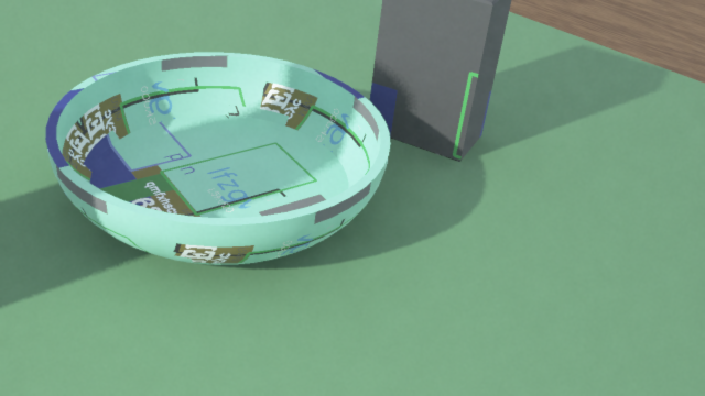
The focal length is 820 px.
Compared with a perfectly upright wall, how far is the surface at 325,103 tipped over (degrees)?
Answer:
About 17°
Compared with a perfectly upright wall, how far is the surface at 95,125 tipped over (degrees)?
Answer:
About 29°
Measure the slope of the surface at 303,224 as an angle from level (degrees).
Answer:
About 85°
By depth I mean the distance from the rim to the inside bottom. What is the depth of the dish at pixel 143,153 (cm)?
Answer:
About 2 cm
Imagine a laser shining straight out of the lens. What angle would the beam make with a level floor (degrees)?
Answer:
About 34°
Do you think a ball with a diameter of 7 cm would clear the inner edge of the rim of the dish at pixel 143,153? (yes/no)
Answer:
Yes
